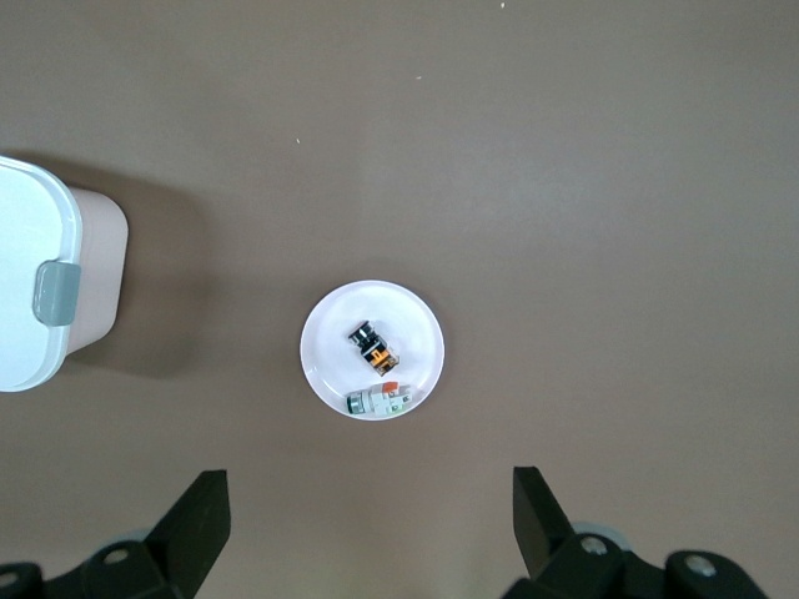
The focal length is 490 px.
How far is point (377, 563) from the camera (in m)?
0.68
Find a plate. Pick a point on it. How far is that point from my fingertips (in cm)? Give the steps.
Where the fingertips would meet: at (370, 477), depth: about 16.4 cm
Plate: at (337, 371), depth: about 63.6 cm
Ahead = object depth - fingertip depth = 63.6 - 16.4 = 47.2 cm
Right of the fingertips: about -7.4 cm
Down from the fingertips: about 3.2 cm
Distance = sqrt(ahead^2 + right^2 + down^2) = sqrt(47.2^2 + (-7.4)^2 + 3.2^2) = 47.9 cm
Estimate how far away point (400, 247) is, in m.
0.62
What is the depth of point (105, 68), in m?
0.59
